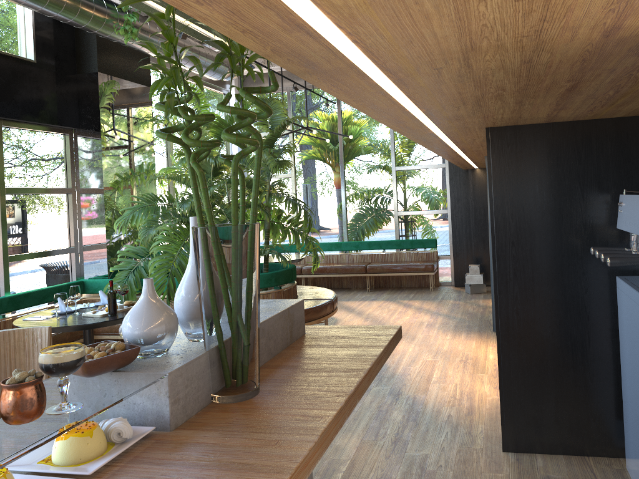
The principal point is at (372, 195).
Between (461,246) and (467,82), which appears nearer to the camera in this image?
(467,82)

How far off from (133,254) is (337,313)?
290 centimetres

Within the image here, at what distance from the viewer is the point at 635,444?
2.89 metres

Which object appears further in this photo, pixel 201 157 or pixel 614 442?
pixel 614 442

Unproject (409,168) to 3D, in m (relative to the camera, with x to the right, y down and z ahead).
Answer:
(0.66, -0.49, 9.93)

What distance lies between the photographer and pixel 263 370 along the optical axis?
191 cm

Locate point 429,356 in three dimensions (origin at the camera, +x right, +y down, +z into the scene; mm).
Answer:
(572, 1621, 5569)

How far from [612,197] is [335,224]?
24.1ft

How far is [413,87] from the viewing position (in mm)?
2038

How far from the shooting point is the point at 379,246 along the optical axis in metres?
9.93

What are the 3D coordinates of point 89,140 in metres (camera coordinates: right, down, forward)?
(-3.35, -0.65, 6.55)

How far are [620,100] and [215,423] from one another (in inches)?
88.3

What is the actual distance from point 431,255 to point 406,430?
596cm

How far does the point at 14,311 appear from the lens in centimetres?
575

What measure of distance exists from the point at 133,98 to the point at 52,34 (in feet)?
3.86

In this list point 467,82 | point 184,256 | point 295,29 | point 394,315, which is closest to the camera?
point 295,29

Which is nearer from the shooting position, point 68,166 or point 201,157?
point 201,157

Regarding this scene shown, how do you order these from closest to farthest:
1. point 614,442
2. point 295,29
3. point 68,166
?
point 295,29 → point 614,442 → point 68,166

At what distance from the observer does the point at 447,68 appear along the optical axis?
69.4 inches

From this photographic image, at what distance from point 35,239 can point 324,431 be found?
588 cm

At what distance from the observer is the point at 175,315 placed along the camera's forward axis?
1.63 m

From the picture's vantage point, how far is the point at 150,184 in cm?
738

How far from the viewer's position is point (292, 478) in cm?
118
